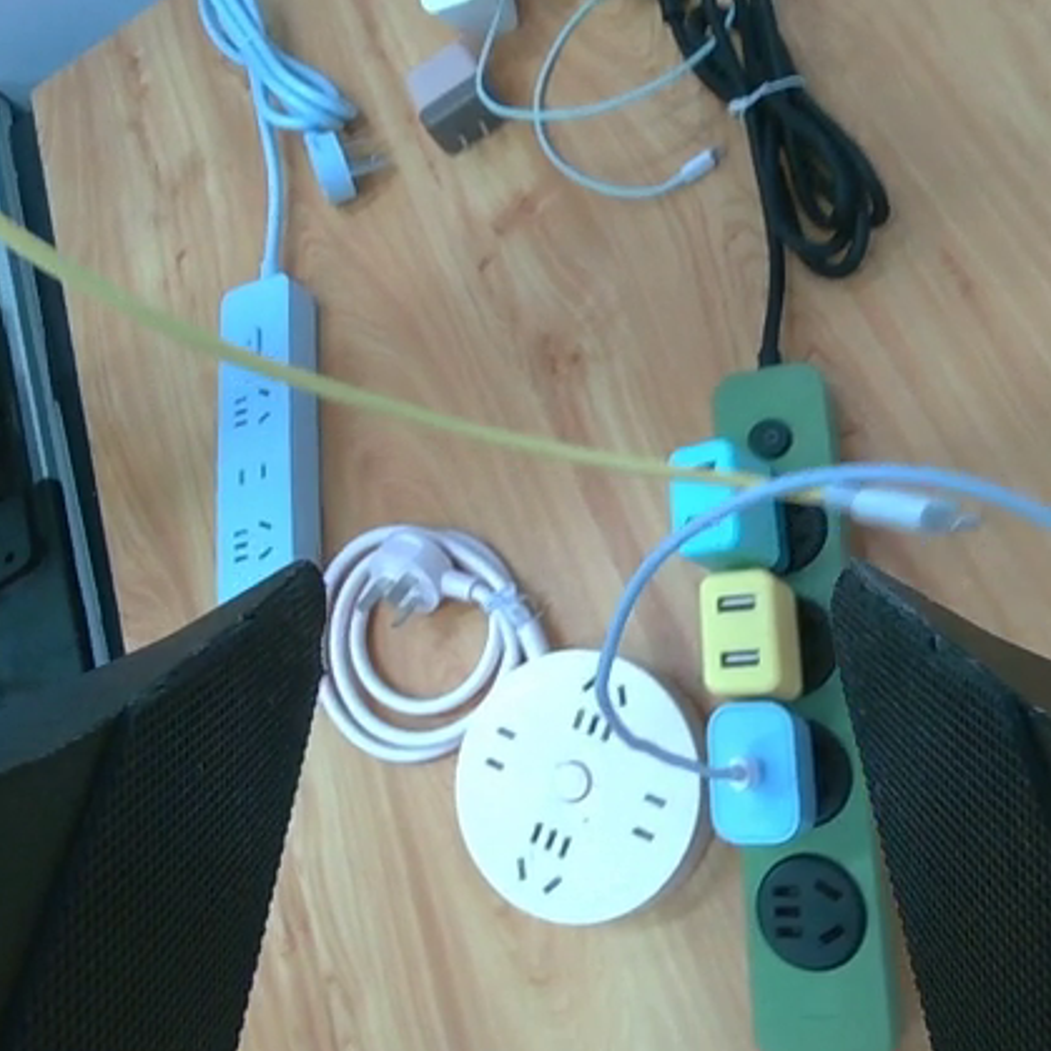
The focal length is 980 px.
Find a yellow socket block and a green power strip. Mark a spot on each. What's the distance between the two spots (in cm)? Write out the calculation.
Yellow socket block: pixel (746, 605), depth: about 31.6 cm
Green power strip: pixel (826, 1007), depth: about 31.5 cm
Gap across the image: about 13.4 cm
Depth gap = 31.6 - 31.5 = 0.1 cm
Total distance = sqrt(gap across the image^2 + depth gap^2) = sqrt(13.4^2 + 0.1^2) = 13.4 cm
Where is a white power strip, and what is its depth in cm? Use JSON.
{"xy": [267, 447], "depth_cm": 47.2}
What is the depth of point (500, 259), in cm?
49.0
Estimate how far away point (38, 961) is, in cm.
7.1
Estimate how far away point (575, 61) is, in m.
0.511
